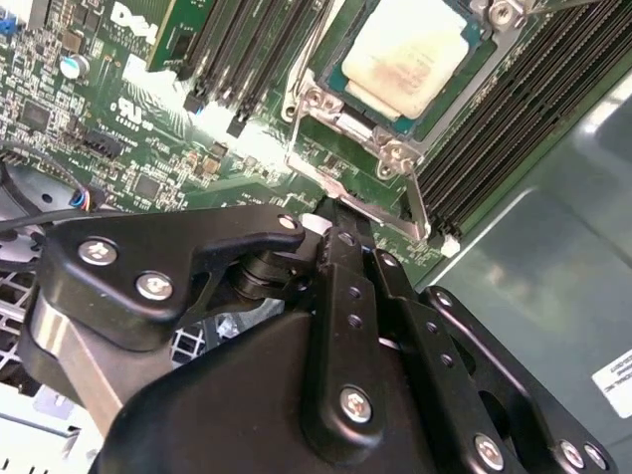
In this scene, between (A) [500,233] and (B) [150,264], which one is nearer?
(B) [150,264]

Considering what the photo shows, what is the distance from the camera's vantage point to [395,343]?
9.5cm

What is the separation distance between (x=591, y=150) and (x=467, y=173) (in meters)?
0.054

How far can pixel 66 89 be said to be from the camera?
0.587ft

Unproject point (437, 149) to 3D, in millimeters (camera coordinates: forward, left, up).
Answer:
(196, -60, 43)

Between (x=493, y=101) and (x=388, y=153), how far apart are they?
2.08 inches

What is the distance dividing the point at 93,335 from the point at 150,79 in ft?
0.478

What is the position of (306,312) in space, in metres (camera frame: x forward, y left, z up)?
(0.089, 0.002, -0.017)

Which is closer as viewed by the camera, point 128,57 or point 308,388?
point 308,388

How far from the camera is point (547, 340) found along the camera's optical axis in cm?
15.5

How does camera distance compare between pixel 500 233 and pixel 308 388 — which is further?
pixel 500 233

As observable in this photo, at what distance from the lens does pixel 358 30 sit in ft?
0.529

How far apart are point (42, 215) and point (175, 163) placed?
7.2 cm

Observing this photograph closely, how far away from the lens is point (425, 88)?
0.172 metres

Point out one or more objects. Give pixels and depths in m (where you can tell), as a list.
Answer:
- cpu cover (343, 123): 0.183 m
- locking lever (396, 222)

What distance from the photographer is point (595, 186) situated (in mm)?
168

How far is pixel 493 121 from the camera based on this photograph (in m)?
0.187

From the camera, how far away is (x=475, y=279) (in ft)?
0.674
